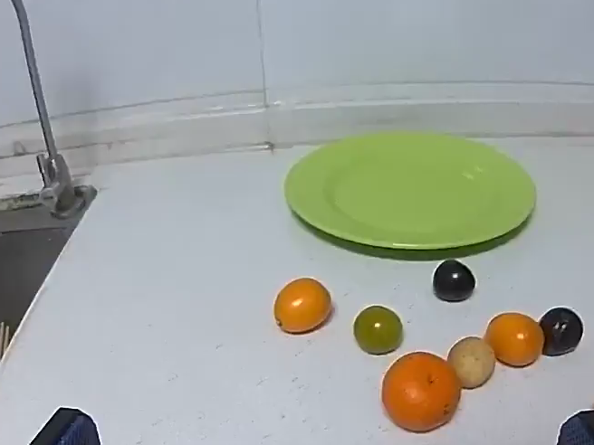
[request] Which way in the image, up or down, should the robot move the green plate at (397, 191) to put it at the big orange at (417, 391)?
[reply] down
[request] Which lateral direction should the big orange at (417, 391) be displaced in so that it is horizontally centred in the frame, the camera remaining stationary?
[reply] left
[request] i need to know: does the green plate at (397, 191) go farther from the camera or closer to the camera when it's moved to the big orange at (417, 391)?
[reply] closer
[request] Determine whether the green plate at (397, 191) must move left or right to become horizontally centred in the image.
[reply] left
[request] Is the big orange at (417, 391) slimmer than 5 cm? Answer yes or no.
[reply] Yes.
